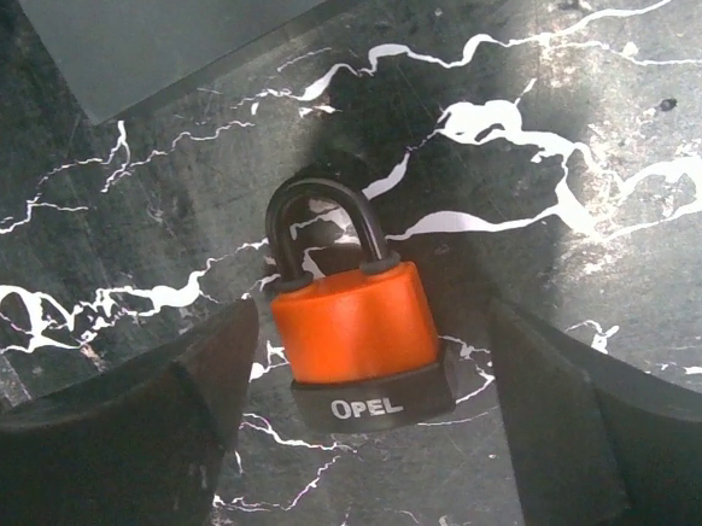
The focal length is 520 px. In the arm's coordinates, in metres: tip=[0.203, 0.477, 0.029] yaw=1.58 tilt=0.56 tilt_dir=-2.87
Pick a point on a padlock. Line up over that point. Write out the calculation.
Padlock: pixel (356, 327)
Where the gripper would land: (373, 308)
Offset right in the picture ≈ -0.002 m
Offset up in the picture ≈ 0.000 m
Picture right, in the arm's axes = (cos(yaw), sin(yaw)) = (cos(1.58), sin(1.58)) = (-0.009, 1.000)
Picture up, in the arm's axes = (-sin(yaw), cos(yaw)) = (-1.000, -0.009)
Move = offset right · picture right + offset up · picture up = -0.002 · (-0.009, 1.000) + 0.000 · (-1.000, -0.009) = (0.000, -0.002) m
New position = tip + move = (0.203, 0.477) + (0.000, -0.002) = (0.203, 0.475) m
Distance to move = √(0.000² + (-0.002)²) = 0.002 m
Lined up already (within 0.02 m)? 0.002 < 0.02, so yes
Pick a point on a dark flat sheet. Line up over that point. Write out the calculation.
Dark flat sheet: pixel (193, 9)
Where the gripper would land: (373, 308)
Offset right in the picture ≈ -0.034 m
Offset up in the picture ≈ 0.077 m
Picture right, in the arm's axes = (cos(yaw), sin(yaw)) = (cos(1.58), sin(1.58)) = (-0.009, 1.000)
Picture up, in the arm's axes = (-sin(yaw), cos(yaw)) = (-1.000, -0.009)
Move = offset right · picture right + offset up · picture up = -0.034 · (-0.009, 1.000) + 0.077 · (-1.000, -0.009) = (-0.077, -0.035) m
New position = tip + move = (0.203, 0.477) + (-0.077, -0.035) = (0.126, 0.442) m
Distance to move = √((-0.077)² + (-0.035)²) = 0.085 m
Lined up already (within 0.02 m)? 0.085 ≥ 0.02, so no
